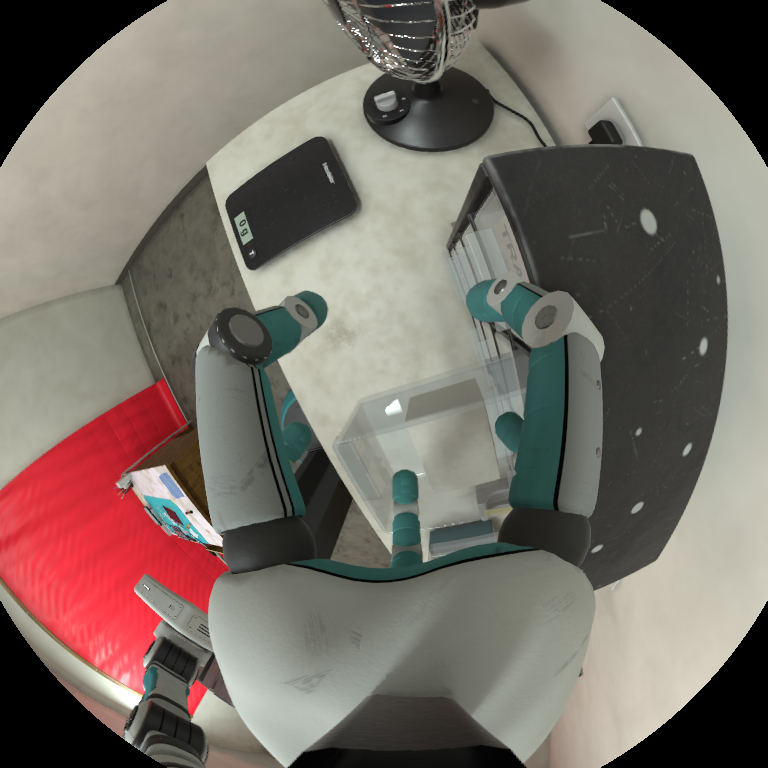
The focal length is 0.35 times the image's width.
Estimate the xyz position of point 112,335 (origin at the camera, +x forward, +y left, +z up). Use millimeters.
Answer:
(1371, 2290, 409)

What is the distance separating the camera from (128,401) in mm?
1421

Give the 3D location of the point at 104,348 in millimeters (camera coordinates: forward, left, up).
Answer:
(1285, 2279, 289)

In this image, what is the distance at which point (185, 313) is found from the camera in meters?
1.438

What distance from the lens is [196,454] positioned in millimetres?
1094

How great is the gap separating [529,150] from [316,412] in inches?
19.27

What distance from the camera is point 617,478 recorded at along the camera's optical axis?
114mm

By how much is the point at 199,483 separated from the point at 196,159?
1.815 meters

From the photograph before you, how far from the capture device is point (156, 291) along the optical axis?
55.80 inches

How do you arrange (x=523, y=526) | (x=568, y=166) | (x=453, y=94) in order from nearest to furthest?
(x=523, y=526)
(x=568, y=166)
(x=453, y=94)

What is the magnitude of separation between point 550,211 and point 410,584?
0.127 m

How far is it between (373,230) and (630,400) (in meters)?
0.382

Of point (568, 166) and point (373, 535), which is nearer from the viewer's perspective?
point (568, 166)

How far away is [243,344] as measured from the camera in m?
0.056

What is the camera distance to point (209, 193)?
1098 mm

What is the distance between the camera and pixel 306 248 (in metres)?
0.381

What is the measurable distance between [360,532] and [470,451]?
6.891ft

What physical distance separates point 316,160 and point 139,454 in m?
2.307

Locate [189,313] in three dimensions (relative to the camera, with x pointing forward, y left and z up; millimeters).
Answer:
(1432, 1329, 482)

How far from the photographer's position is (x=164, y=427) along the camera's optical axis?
1.694m

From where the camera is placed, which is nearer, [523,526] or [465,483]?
[523,526]

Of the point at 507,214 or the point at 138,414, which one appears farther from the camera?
the point at 138,414

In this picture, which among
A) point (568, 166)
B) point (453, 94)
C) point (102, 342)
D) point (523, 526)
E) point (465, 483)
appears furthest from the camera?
point (102, 342)
